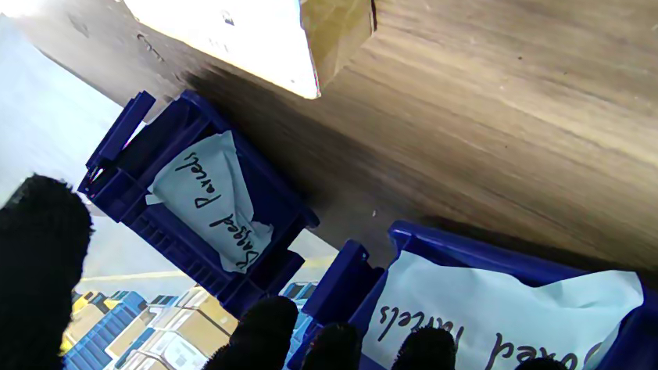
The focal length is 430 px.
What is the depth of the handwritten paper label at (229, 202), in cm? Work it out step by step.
Physical span ≈ 12.2 cm
Opposite edges: (176, 157), (271, 238)
Span in pixels = √((271 − 176)² + (238 − 157)²) = 125 px
Depth = focal length × physical span ÷ span in pixels = 430 × 12.2 ÷ 125 = 42.0 cm
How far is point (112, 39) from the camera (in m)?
0.471
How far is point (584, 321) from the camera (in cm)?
20.7
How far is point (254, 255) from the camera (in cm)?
43.0
